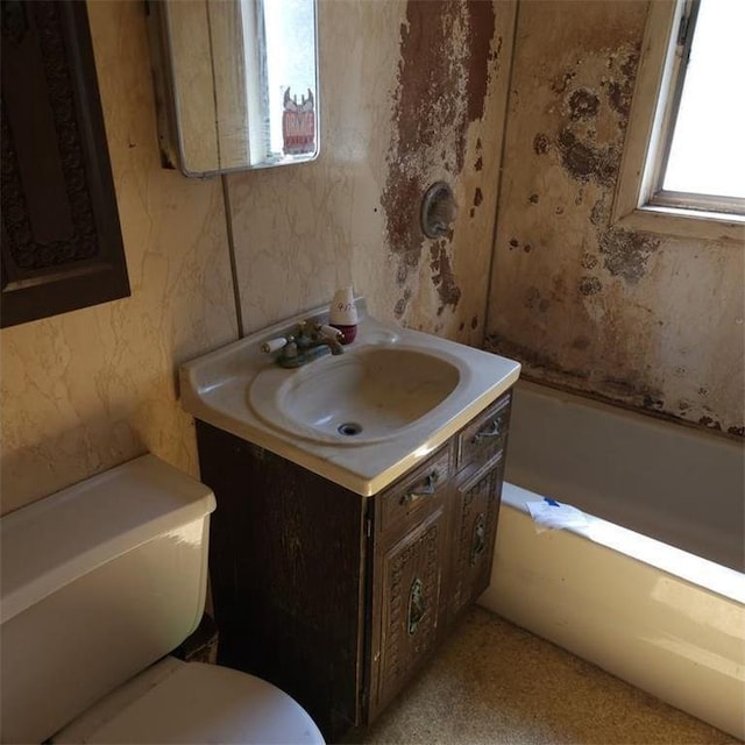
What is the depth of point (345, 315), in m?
1.50
